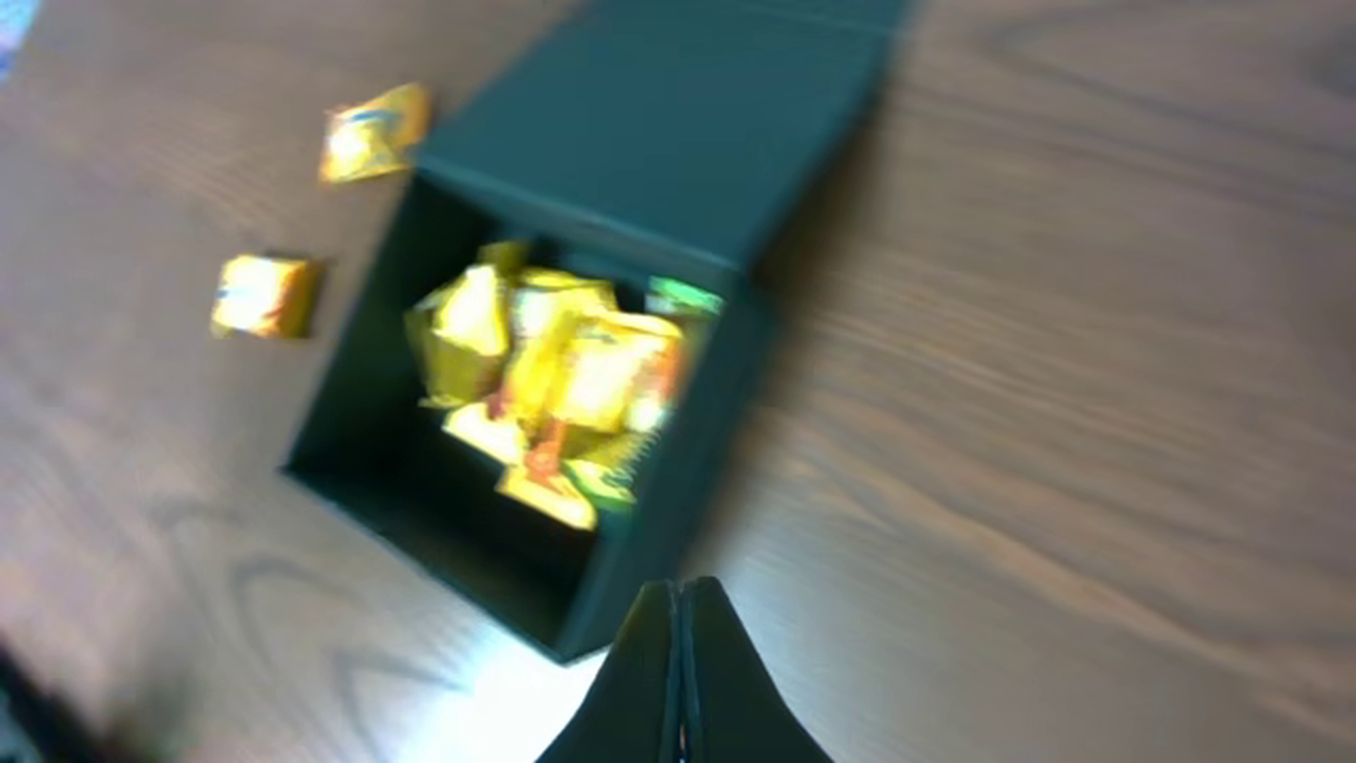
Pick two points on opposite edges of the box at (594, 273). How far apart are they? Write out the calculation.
True span ~ 21.0 cm
Opposite edges: (408, 192), (767, 349)
Span in the image = sqrt((767 - 408)**2 + (349 - 192)**2) = 392 px
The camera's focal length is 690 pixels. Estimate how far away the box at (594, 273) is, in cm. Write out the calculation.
Depth = focal length * true span / span in the image = 690 * 21.0 / 392 = 37.0 cm
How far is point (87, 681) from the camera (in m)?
0.50
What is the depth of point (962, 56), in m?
0.35
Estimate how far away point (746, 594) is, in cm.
34.2
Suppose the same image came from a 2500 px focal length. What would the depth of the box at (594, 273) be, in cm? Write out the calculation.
Depth = focal length * true span / span in the image = 2500 * 21.0 / 392 = 133.9 cm
